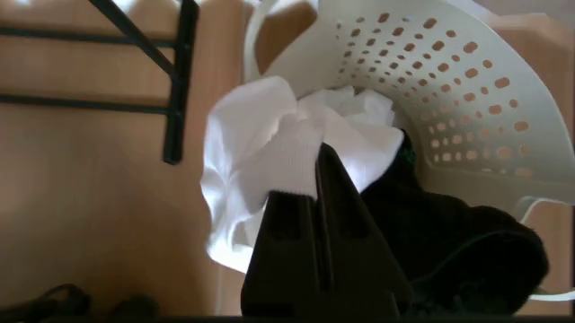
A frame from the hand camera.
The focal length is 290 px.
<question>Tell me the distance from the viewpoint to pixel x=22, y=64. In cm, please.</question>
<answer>Around 70.8 cm</answer>
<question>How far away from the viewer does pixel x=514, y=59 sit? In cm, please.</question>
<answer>Around 39.9 cm</answer>
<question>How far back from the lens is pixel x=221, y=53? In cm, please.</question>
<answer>Around 71.7 cm</answer>
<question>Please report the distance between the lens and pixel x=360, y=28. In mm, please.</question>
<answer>Around 452 mm</answer>
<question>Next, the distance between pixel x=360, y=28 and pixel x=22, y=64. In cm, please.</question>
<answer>Around 80.4 cm</answer>
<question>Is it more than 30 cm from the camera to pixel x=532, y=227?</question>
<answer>Yes</answer>
